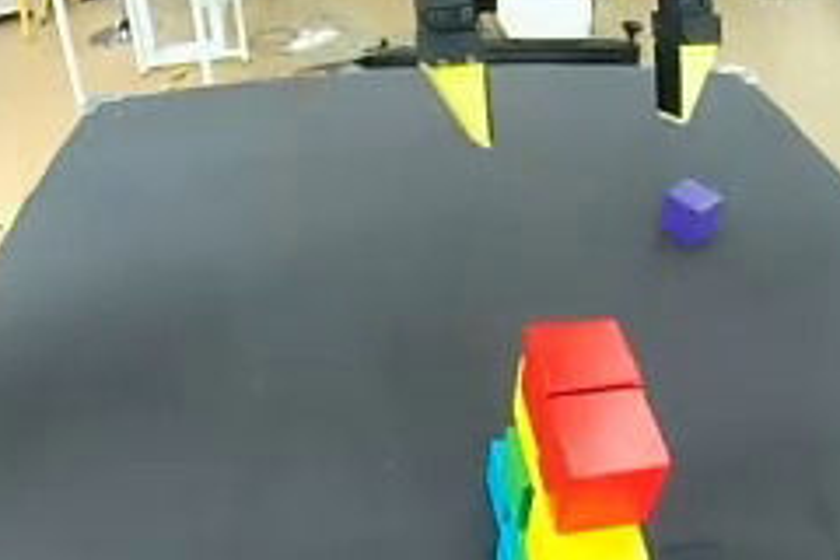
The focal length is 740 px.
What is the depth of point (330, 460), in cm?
34.9
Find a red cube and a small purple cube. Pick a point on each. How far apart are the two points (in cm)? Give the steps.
Red cube: at (600, 442), depth ≈ 20.3 cm
Small purple cube: at (694, 204), depth ≈ 45.8 cm
Difference across the image ≈ 17.8 cm
Depth difference = 45.8 - 20.3 = 25.5 cm
Total distance = √(difference across the image² + depth difference²) = √(17.8² + 25.5²) = 31.1 cm
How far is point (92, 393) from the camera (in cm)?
38.1
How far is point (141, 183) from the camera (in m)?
0.548
